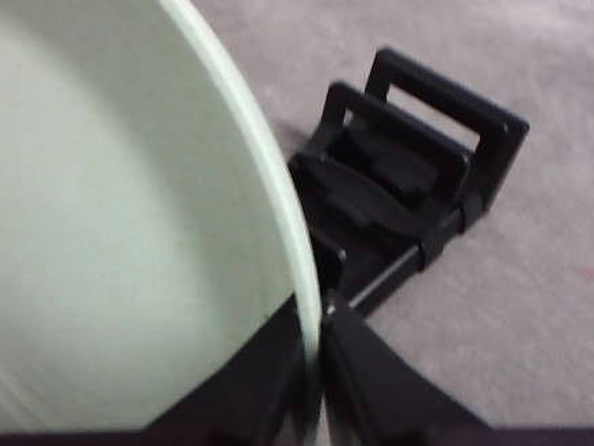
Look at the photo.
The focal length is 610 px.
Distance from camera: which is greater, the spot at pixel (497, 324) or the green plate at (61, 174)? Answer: The spot at pixel (497, 324), it's more distant.
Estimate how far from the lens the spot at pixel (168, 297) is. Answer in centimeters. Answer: Depth: 15.5cm.
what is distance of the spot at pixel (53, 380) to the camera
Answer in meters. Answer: Roughly 0.178m from the viewpoint.
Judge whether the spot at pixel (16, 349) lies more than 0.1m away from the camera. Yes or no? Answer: Yes
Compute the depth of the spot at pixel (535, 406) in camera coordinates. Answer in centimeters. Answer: Approximately 32.9cm.
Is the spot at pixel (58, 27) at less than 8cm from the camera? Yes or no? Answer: No
